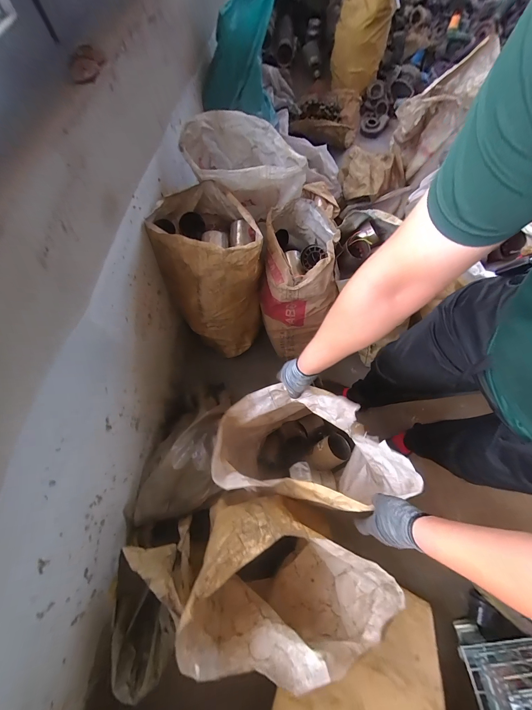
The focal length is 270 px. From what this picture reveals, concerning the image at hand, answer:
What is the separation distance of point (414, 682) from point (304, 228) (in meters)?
1.491

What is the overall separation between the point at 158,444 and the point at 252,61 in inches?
64.00

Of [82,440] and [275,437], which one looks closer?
[82,440]

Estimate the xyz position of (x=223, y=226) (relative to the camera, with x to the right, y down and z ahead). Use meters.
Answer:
(-0.177, -0.536, 1.136)

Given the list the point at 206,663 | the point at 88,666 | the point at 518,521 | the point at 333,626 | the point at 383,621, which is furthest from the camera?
the point at 518,521

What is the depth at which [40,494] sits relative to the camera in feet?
1.905

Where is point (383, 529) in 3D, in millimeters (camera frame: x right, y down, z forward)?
(209, 310, 481)

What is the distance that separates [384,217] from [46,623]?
1.451m

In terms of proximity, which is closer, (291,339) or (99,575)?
(99,575)

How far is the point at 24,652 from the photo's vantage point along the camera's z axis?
1.903 feet

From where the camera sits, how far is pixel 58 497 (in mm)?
623

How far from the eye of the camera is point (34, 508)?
1.869ft

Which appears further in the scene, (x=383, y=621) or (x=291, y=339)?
(x=291, y=339)

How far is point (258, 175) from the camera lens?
0.897 m

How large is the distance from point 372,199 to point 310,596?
5.334 ft

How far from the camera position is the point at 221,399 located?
4.121 ft

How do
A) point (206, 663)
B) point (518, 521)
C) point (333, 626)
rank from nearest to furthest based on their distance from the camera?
point (206, 663) < point (333, 626) < point (518, 521)

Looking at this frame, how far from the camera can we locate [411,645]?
2.705 feet

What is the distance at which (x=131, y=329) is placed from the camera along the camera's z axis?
86.3 centimetres

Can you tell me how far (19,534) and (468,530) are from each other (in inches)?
32.09

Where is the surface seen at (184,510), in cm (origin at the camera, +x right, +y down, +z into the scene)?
(-28.6, 54.1, 94.0)

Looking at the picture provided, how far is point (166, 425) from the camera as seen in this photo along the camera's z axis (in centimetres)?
114.4

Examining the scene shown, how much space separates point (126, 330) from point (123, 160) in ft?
2.205
